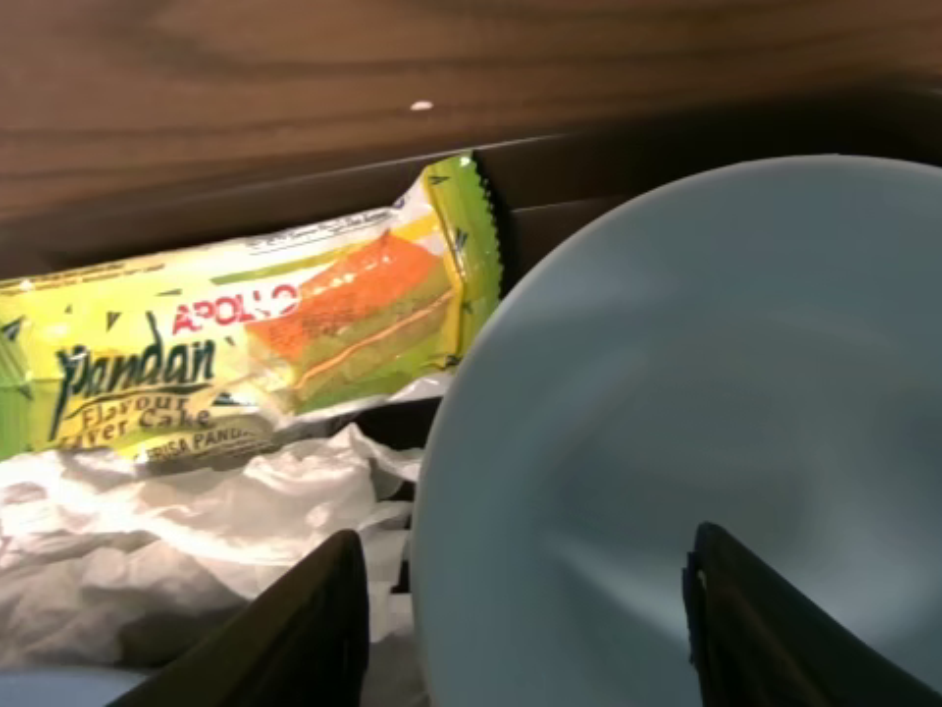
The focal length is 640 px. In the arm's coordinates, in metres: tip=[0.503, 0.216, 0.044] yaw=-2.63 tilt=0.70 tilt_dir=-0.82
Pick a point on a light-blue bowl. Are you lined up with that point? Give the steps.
Light-blue bowl: pixel (817, 360)
Spot straight below the gripper: (543, 569)
Offset right in the picture ≈ 0.054 m
Offset up in the picture ≈ 0.041 m
Picture right, in the arm's axes = (cos(yaw), sin(yaw)) = (cos(-2.63), sin(-2.63)) = (-0.872, -0.490)
Picture up, in the arm's axes = (-sin(yaw), cos(yaw)) = (0.490, -0.872)
Move = offset right × picture right + offset up × picture up = 0.054 × (-0.872, -0.490) + 0.041 × (0.490, -0.872) = (-0.027, -0.062) m
Goal = tip + move = (0.503, 0.216) + (-0.027, -0.062) = (0.476, 0.154) m
Distance to move = √((-0.027)² + (-0.062)²) = 0.068 m
Lined up (within 0.02 m)? 0.068 ≥ 0.02, so no
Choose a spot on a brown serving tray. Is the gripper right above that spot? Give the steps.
Brown serving tray: pixel (939, 120)
Spot straight below the gripper: (543, 569)
Offset right in the picture ≈ 0.089 m
Offset up in the picture ≈ 0.100 m
Picture right, in the arm's axes = (cos(yaw), sin(yaw)) = (cos(-2.63), sin(-2.63)) = (-0.872, -0.490)
Picture up, in the arm's axes = (-sin(yaw), cos(yaw)) = (0.490, -0.872)
Move = offset right × picture right + offset up × picture up = 0.089 × (-0.872, -0.490) + 0.100 × (0.490, -0.872) = (-0.029, -0.131) m
Goal = tip + move = (0.503, 0.216) + (-0.029, -0.131) = (0.474, 0.085) m
Distance to move = √((-0.029)² + (-0.131)²) = 0.134 m
Lined up (within 0.02 m)? 0.134 ≥ 0.02, so no
